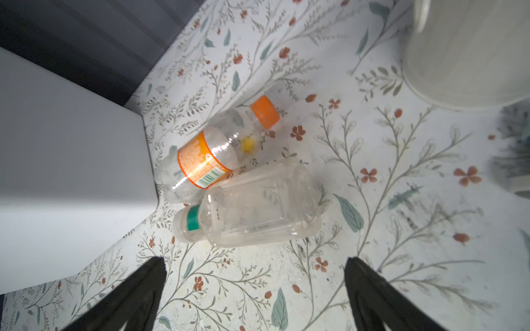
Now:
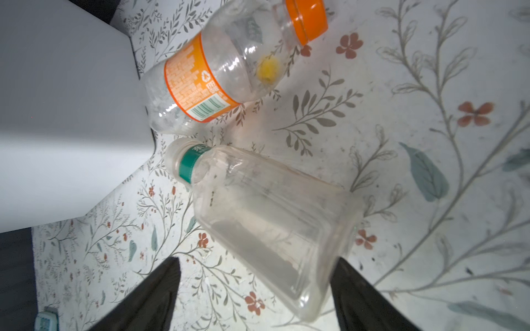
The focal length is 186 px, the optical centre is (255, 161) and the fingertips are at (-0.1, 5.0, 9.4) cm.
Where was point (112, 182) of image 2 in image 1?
[113, 237]
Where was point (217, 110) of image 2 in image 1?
[217, 177]
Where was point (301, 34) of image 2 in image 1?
[264, 124]
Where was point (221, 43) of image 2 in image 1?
[217, 135]
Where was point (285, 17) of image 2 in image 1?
[253, 116]
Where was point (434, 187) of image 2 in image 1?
[356, 222]
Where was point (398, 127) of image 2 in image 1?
[330, 184]
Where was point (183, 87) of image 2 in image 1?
[192, 166]
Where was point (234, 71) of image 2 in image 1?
[226, 150]
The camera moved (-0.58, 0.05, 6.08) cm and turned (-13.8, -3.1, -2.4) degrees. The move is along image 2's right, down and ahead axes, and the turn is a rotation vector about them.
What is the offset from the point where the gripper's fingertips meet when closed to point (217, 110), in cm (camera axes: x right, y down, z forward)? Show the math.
Same point in image 1: (217, 177)
Lens distortion: small, but non-square pixels can throw off triangulation
Depth by eye ≈ 13.8 cm
Right of the camera ≈ -2.8 cm
Down from the camera ≈ -3.5 cm
Offset = (right, down, depth) - fingertips = (-2.8, -3.5, 13.8) - (-0.1, 5.0, 9.4) = (-2.7, -8.5, 4.4) cm
Between the fingers? no
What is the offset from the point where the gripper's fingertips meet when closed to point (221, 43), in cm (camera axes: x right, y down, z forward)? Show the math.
Same point in image 1: (217, 135)
Lens distortion: small, but non-square pixels can throw off triangulation
Depth by eye ≈ 11.9 cm
Right of the camera ≈ -2.2 cm
Down from the camera ≈ -7.1 cm
Offset = (right, down, depth) - fingertips = (-2.2, -7.1, 11.9) - (-0.1, 5.0, 9.4) = (-2.1, -12.1, 2.5) cm
Between the fingers? no
